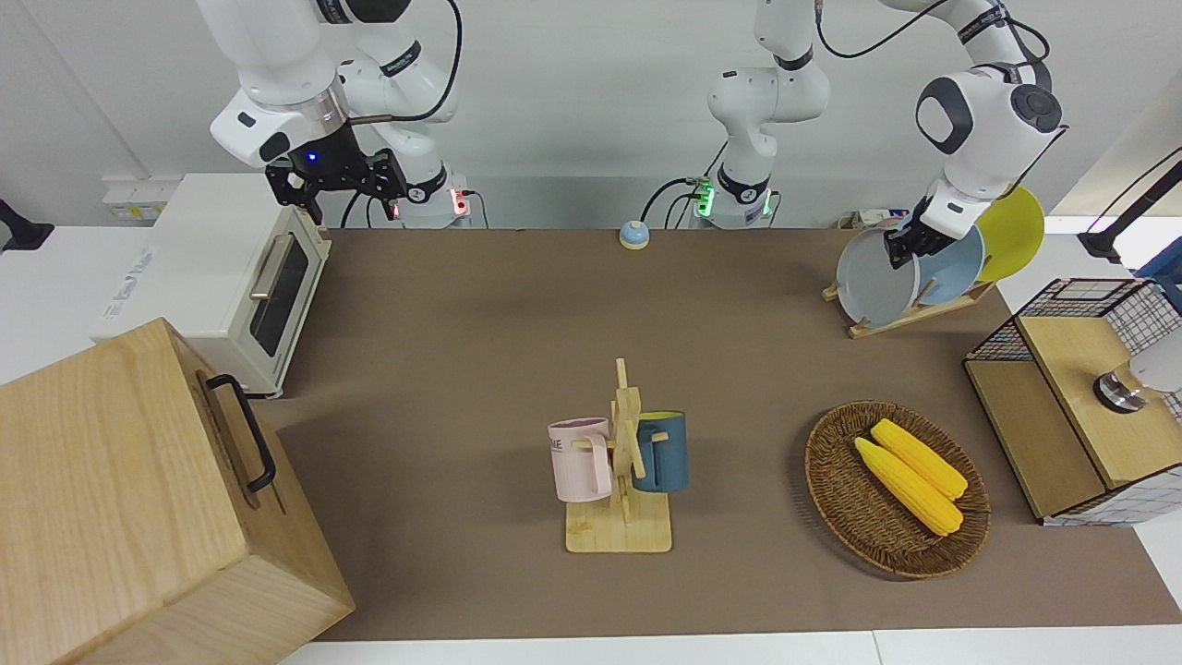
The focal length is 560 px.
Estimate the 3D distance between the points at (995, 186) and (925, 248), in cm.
18.4
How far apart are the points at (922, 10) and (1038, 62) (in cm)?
17.8
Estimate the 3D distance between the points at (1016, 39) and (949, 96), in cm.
15.4
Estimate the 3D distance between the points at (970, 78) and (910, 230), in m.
0.236
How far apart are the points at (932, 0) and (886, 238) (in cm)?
35.1
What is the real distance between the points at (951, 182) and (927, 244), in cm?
16.1
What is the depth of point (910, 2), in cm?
83.9
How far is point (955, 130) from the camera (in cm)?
77.9
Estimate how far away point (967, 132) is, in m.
0.771
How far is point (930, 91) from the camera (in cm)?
80.7
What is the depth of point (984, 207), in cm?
81.9
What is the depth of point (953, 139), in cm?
78.8
